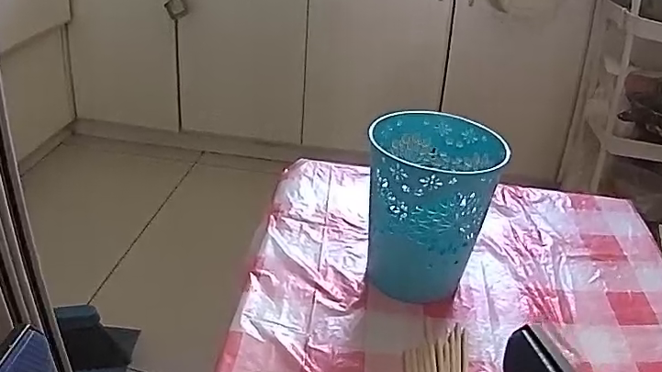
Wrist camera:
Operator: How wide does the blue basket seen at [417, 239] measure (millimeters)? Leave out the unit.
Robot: 109
